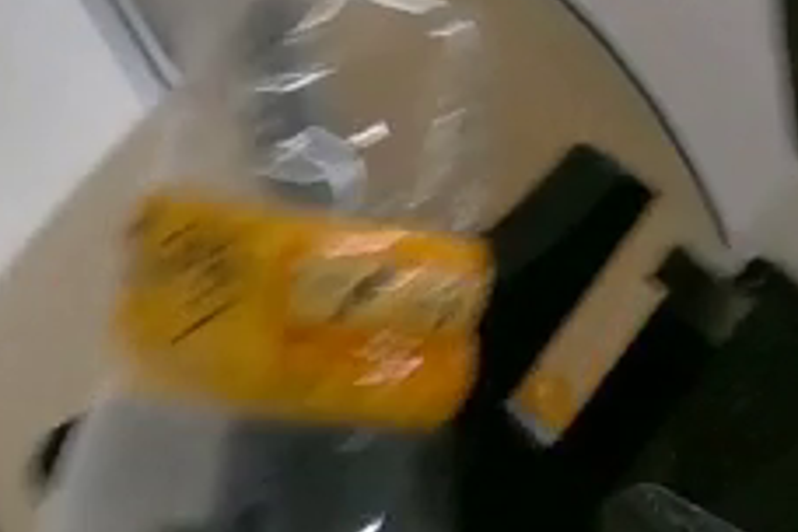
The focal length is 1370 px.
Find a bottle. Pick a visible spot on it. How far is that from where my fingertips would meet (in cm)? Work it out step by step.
Where the fingertips would meet: pixel (183, 512), depth ≈ 14.9 cm
Bottle: pixel (246, 509), depth ≈ 19.9 cm
Ahead = object depth − fingertip depth = 19.9 − 14.9 = 5.0 cm
Right of the fingertips ≈ 0.7 cm
Down from the fingertips ≈ 0.5 cm
Total distance = √(ahead² + right² + down²) = √(5.0² + 0.7² + 0.5²) = 5.1 cm
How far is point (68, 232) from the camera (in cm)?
51.9
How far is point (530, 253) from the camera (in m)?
0.253
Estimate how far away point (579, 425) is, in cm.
25.7
